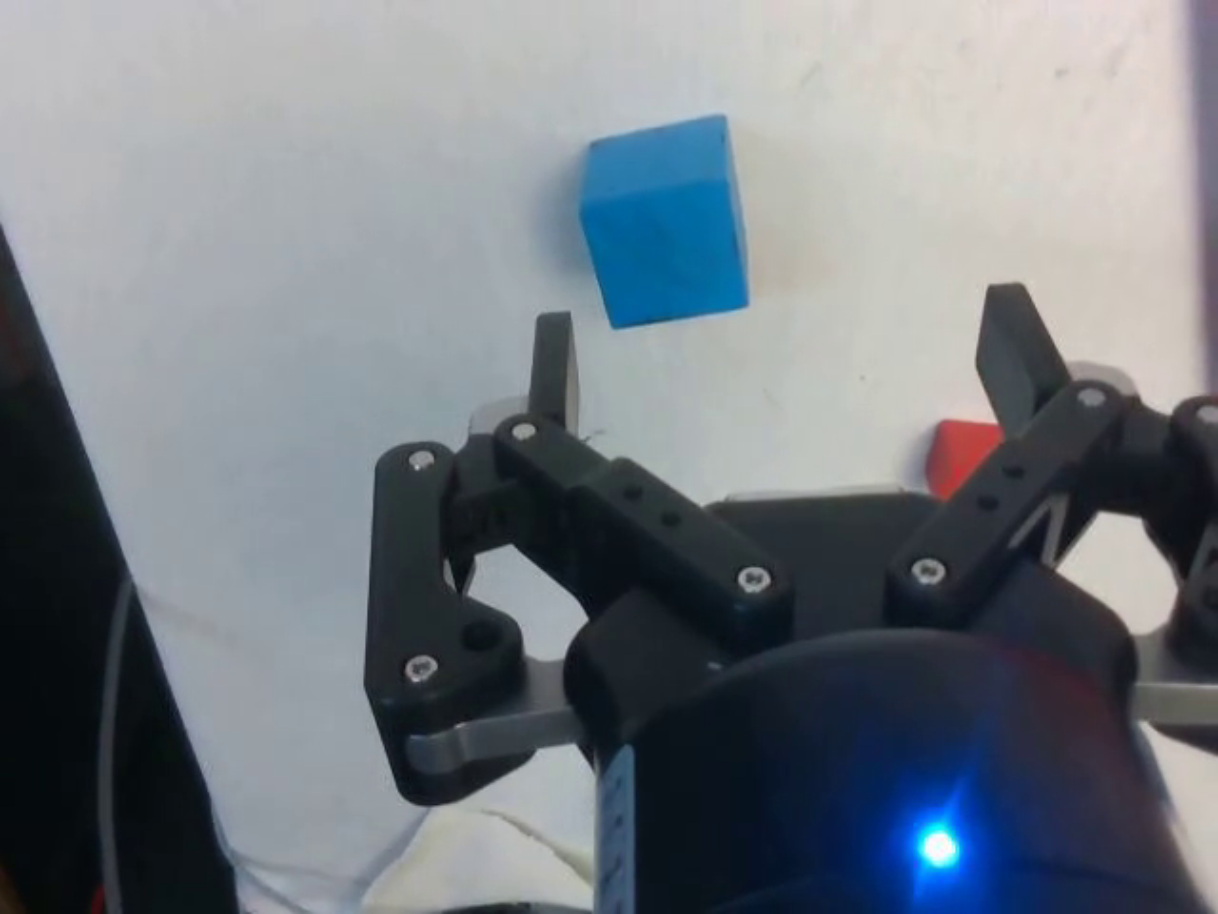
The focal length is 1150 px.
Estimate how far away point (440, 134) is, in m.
0.416
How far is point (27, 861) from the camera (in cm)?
108.8
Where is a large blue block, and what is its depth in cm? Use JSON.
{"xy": [659, 219], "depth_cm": 37.4}
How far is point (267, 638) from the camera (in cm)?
60.1
